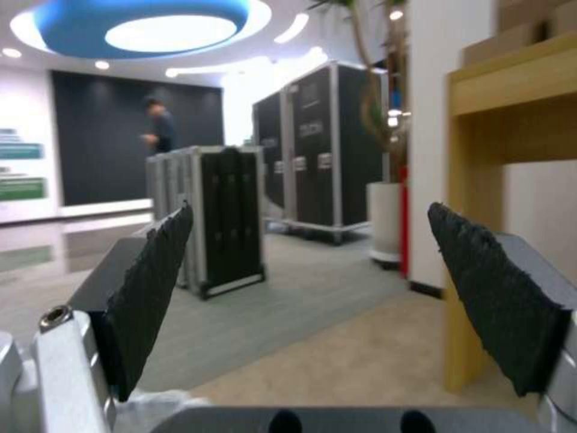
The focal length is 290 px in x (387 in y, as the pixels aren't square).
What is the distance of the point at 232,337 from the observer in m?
1.32

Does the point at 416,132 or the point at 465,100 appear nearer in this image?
the point at 465,100

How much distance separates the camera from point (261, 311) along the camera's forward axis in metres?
1.54

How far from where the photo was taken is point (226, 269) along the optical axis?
6.074 feet

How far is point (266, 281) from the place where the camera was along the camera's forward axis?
195.3 centimetres

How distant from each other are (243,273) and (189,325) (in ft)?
1.71

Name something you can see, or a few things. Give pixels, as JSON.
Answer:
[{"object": "oval ceiling lamp", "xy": [171, 31]}]

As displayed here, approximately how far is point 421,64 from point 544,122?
0.74m

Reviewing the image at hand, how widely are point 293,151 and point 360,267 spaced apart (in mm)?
1622

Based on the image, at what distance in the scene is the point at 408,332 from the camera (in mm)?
1221

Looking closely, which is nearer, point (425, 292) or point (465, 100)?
point (465, 100)

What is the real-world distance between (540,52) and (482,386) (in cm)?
73.0

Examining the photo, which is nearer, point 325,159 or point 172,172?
point 172,172

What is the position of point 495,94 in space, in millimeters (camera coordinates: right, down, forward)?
(543, -239, 745)

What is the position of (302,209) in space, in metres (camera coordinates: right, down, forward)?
(0.148, -0.057, 3.237)

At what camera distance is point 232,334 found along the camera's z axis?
134.7 cm

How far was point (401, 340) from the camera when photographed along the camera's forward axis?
3.842 ft

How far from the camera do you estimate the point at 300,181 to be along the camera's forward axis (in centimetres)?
324.1
